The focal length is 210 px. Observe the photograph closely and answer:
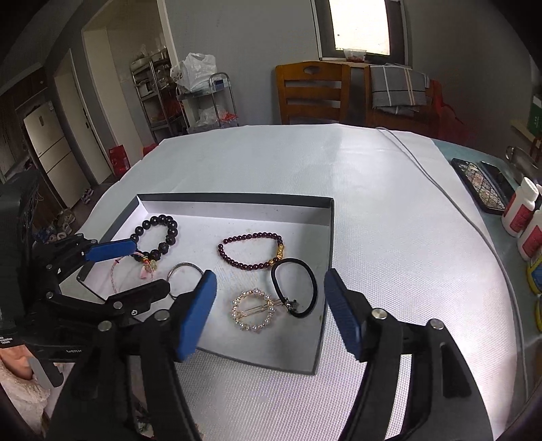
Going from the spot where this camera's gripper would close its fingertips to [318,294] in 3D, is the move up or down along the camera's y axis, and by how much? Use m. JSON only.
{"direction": "down", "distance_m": 0.030}

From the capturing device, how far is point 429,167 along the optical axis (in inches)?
11.66

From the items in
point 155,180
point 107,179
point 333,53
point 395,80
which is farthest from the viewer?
point 107,179

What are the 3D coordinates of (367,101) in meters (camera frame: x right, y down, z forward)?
(0.493, -0.602, 0.824)

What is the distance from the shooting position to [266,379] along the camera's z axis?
134mm

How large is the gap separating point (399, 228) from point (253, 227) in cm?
18.2

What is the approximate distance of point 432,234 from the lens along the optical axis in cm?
20.3

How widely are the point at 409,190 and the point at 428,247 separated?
4.31 inches

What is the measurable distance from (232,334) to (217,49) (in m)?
1.376

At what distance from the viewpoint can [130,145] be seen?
1894 mm

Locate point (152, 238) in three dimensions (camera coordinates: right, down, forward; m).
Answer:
(-0.168, 0.023, 0.269)

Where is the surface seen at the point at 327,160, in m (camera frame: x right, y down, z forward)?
(0.104, -0.109, 0.345)

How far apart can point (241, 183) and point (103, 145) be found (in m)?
2.574

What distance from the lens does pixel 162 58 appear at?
1586 millimetres

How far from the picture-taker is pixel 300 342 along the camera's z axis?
15.3 centimetres

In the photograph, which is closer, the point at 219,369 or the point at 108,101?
the point at 219,369

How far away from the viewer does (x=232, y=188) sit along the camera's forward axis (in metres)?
0.327

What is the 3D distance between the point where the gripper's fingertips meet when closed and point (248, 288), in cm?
7.6

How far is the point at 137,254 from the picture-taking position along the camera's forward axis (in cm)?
22.8

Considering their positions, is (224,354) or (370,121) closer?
(224,354)

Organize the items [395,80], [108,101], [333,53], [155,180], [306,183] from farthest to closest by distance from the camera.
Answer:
[108,101] > [333,53] > [395,80] > [155,180] > [306,183]

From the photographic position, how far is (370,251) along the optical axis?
20.6 cm

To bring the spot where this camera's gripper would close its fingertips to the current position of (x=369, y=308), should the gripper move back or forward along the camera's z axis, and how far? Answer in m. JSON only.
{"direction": "back", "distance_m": 0.051}

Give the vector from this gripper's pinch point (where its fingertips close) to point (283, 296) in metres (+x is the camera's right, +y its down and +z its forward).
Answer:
(0.012, 0.030, 0.050)

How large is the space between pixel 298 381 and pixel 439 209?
0.284 m

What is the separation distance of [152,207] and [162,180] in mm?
122
